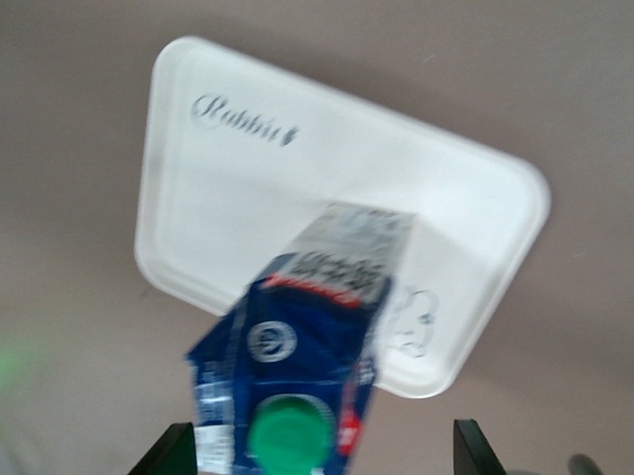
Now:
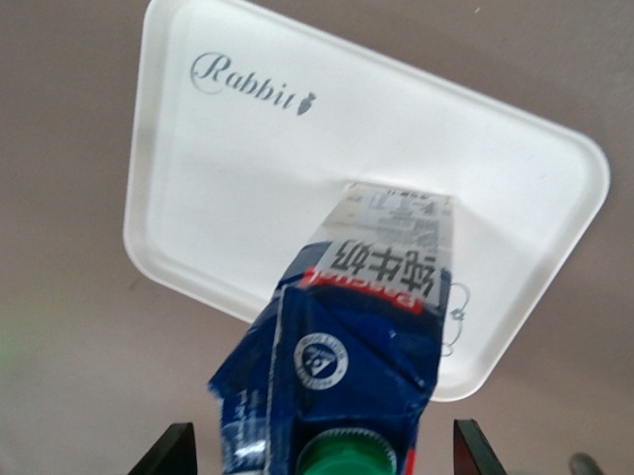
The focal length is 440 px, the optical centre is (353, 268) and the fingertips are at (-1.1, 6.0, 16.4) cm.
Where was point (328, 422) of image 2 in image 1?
[275, 387]
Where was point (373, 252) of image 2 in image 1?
[329, 261]
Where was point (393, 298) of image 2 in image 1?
[332, 296]
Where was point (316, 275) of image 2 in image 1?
[275, 278]
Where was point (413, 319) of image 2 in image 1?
[346, 312]
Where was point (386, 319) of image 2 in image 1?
[324, 312]
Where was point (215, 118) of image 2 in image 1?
[213, 148]
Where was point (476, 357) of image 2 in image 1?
[444, 358]
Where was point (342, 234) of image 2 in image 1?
[310, 247]
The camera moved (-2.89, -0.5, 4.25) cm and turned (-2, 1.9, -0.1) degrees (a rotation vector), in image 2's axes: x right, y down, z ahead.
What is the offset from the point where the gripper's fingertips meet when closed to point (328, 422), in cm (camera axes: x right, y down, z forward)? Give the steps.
Same point in image 1: (275, 387)
Lens distortion: small
Without the rotation = (275, 387) rotated by (2, -1.9, 0.1) degrees = (260, 371)
Shift in x = 260 - 328 = -68 px
Pixels from centre = 260 - 353 = -93 px
Depth = (focal length * move right - pixels from centre * move ahead) / shift = (440 * (-2.89) - (-93) * 4.25) / (-68) = (-1271.6 - (-395.25)) / (-68) = -876.35 / (-68) = 12.9 cm
Right of the camera = (x - centre x) * depth / focal length = (328 - 353) * 12.9 / 440 = -0.7 cm
Down from the camera = (y - centre y) * depth / focal length = (422 - 268) * 12.9 / 440 = 4.5 cm
Offset = (right, down, depth) - fingertips = (-0.7, 4.5, 12.9) - (-1.1, 6.0, 16.4) = (0.4, -1.5, -3.5) cm
Between the fingers? no
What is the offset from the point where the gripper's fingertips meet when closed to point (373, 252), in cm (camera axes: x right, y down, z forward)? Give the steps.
Same point in image 1: (329, 261)
Lens distortion: small
Without the rotation = (329, 261) rotated by (2, -1.9, 0.1) degrees = (314, 246)
Shift in x = 314 - 373 = -59 px
Pixels from centre = 314 - 353 = -39 px
Depth = (focal length * move right - pixels from centre * move ahead) / shift = (440 * (-2.89) - (-39) * 4.25) / (-59) = (-1271.6 - (-165.75)) / (-59) = -1105.85 / (-59) = 18.7 cm
Right of the camera = (x - centre x) * depth / focal length = (373 - 353) * 18.7 / 440 = 0.8 cm
Down from the camera = (y - centre y) * depth / focal length = (252 - 268) * 18.7 / 440 = -0.7 cm
Offset = (right, down, depth) - fingertips = (0.8, -0.7, 18.7) - (-1.1, 6.0, 16.4) = (1.9, -6.7, 2.3) cm
Between the fingers? no
